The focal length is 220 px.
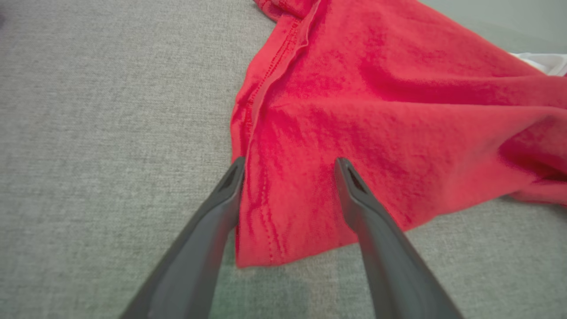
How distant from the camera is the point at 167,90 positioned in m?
0.123

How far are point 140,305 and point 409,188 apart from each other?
0.375 ft

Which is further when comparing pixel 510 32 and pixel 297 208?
pixel 510 32

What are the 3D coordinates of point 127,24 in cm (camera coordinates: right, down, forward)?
(-10.9, -9.0, 14.7)

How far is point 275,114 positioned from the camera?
0.117m

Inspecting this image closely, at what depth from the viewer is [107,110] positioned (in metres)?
0.111

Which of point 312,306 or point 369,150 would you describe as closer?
point 312,306

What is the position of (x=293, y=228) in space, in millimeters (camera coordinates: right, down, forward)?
(5, 35, 98)

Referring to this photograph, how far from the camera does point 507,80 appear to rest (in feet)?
0.407

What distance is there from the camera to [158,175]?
100mm

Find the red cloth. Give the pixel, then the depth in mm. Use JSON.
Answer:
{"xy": [354, 110], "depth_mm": 113}

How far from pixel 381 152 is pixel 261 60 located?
0.091m

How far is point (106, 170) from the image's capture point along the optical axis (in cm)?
9.7

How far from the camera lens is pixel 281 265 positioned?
9.1cm

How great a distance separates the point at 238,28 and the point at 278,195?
13.3 cm

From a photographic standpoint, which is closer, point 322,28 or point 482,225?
point 482,225

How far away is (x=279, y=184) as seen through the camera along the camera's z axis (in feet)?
0.343

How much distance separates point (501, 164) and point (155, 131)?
0.194m
